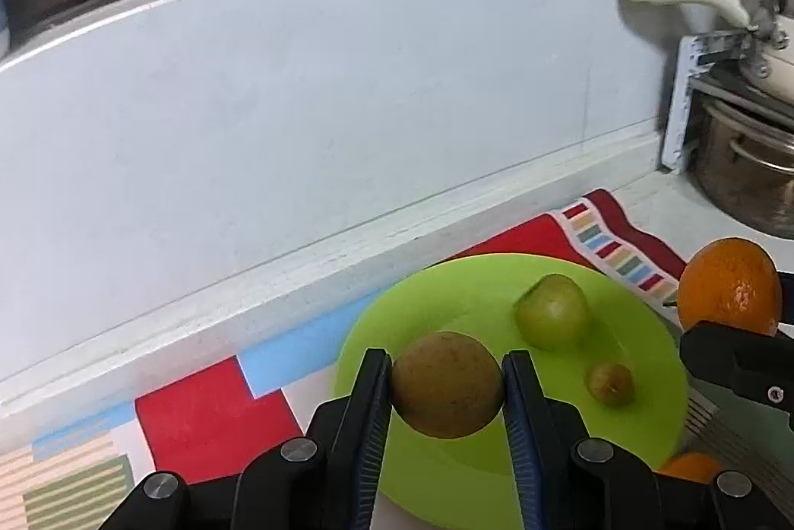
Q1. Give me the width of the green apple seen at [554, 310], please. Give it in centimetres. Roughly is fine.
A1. 5 cm.

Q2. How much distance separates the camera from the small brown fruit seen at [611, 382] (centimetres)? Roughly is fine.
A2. 26 cm.

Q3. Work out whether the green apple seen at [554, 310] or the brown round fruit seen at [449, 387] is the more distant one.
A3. The green apple.

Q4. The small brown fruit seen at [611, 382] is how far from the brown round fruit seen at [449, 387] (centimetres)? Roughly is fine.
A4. 19 cm.

